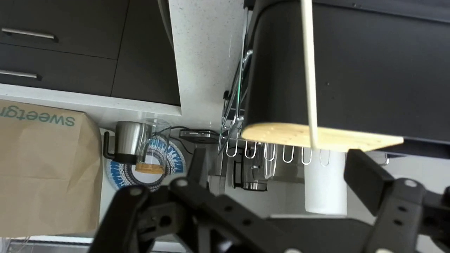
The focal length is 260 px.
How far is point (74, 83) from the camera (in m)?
0.961
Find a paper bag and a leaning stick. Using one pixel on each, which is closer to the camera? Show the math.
Paper bag: pixel (49, 176), depth ≈ 97.9 cm
Leaning stick: pixel (309, 70), depth ≈ 14.2 cm
Depths: 14.2 < 97.9
Answer: leaning stick
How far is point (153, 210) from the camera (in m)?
0.108
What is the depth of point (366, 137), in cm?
18.4
